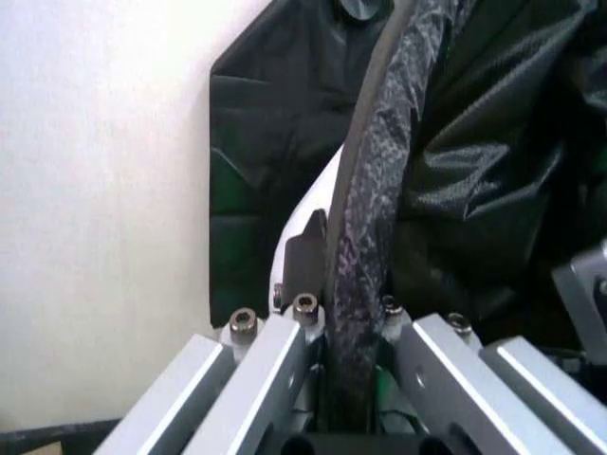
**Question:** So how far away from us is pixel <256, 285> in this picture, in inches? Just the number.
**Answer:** 15.7

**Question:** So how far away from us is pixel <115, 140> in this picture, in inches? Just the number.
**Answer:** 13.3

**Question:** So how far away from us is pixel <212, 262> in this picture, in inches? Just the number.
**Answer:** 14.9

